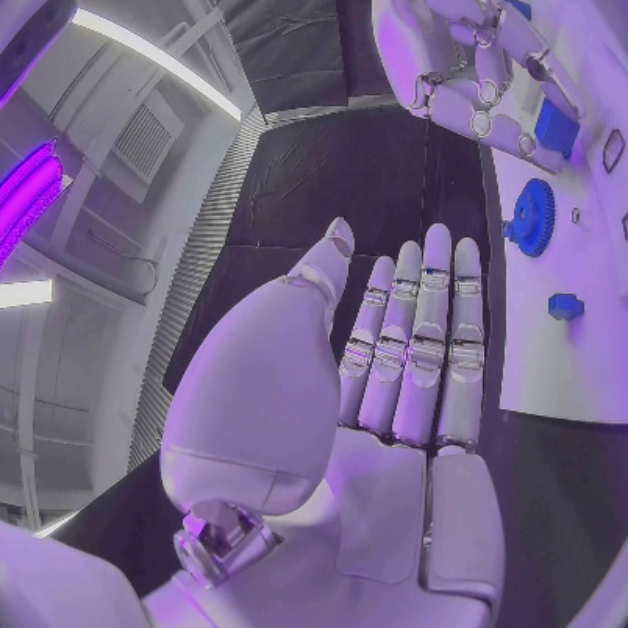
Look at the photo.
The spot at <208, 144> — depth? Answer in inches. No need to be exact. 63 inches.
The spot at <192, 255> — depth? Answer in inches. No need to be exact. 51 inches.
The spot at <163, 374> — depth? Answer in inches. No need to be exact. 45 inches.
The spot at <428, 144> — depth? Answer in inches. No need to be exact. 28 inches.
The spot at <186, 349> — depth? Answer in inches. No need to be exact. 38 inches.
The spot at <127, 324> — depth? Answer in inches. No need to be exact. 51 inches.
